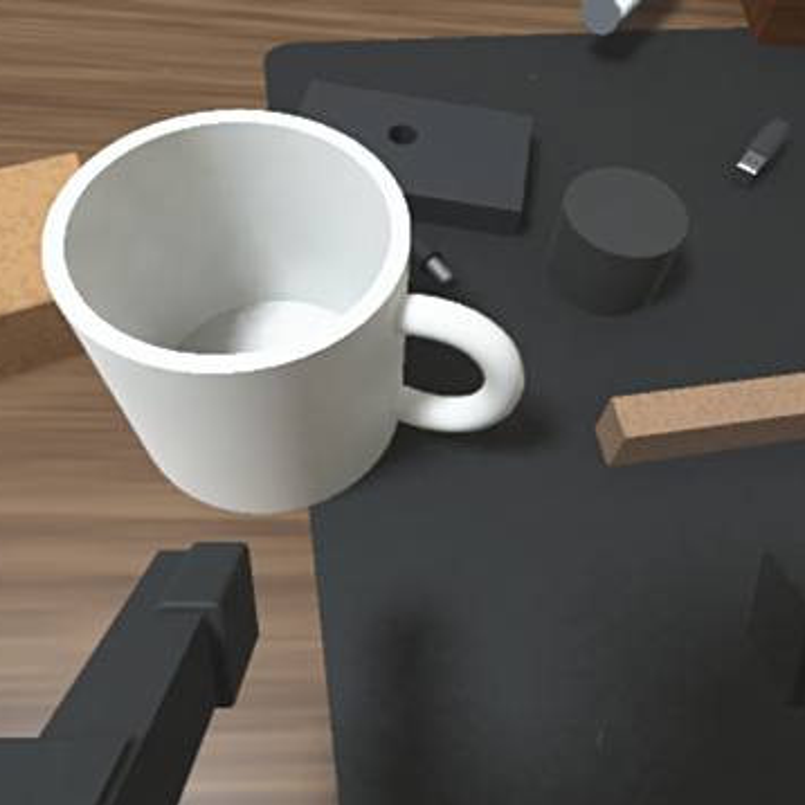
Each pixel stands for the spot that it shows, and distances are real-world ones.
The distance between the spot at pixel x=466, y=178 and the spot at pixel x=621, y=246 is 0.069 metres.
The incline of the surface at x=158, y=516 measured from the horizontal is 0°.
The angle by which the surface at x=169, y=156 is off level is 90°.
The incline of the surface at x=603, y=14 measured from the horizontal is 90°.
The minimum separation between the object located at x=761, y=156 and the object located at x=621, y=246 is 0.060 metres.
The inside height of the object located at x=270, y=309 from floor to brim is 0.072 metres.
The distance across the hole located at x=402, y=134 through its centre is 0.012 metres.
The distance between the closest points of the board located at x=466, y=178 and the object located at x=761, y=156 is 0.086 metres.
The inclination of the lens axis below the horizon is 59°.
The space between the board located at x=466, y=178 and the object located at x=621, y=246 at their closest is 0.014 metres.
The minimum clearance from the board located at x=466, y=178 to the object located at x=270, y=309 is 0.045 metres.
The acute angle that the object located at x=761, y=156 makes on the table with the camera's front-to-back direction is 36°.
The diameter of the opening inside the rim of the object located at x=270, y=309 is 0.073 metres.
